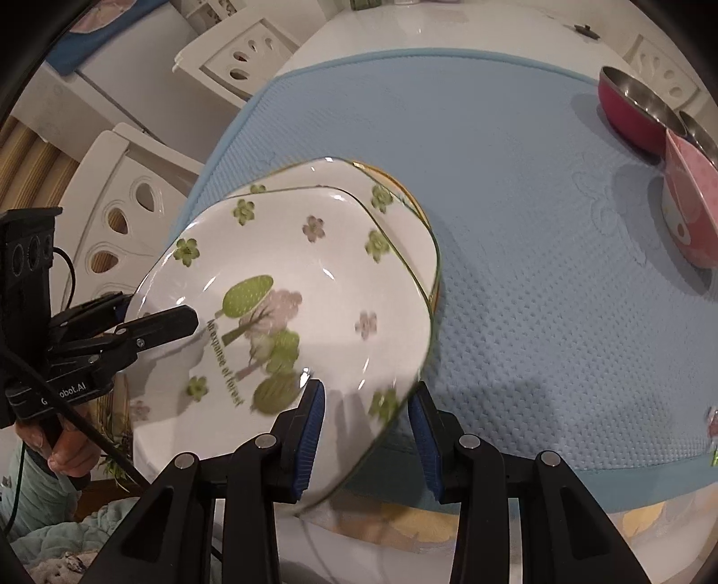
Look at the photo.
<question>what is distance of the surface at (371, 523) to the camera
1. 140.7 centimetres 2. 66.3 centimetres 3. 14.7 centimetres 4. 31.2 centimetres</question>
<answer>3.</answer>
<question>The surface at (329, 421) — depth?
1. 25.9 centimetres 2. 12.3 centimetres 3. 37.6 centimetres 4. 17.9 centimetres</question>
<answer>2.</answer>
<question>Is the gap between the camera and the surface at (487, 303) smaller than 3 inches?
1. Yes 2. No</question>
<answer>2.</answer>
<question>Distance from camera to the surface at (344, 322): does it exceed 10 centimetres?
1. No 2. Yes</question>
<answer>2.</answer>
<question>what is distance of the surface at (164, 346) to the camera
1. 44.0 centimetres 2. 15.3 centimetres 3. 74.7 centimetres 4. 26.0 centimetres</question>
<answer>2.</answer>
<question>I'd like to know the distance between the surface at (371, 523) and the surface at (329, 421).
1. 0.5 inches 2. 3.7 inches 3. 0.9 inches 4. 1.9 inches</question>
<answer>2.</answer>
